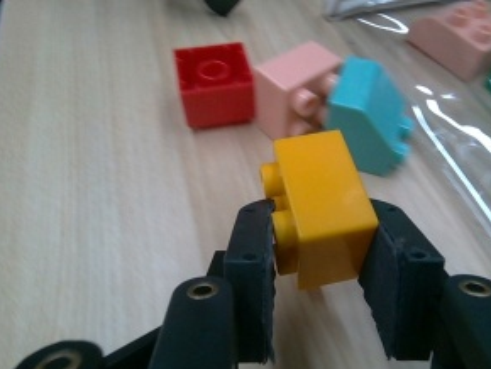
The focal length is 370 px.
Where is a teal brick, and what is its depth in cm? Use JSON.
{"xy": [368, 115], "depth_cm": 13.1}
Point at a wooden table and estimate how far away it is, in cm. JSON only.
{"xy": [82, 210], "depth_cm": 14.1}
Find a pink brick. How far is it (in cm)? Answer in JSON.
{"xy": [298, 83], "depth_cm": 13.8}
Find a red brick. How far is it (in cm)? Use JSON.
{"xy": [214, 82], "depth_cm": 15.4}
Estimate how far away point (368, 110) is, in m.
0.132
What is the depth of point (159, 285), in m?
0.125
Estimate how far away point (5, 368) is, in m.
0.108
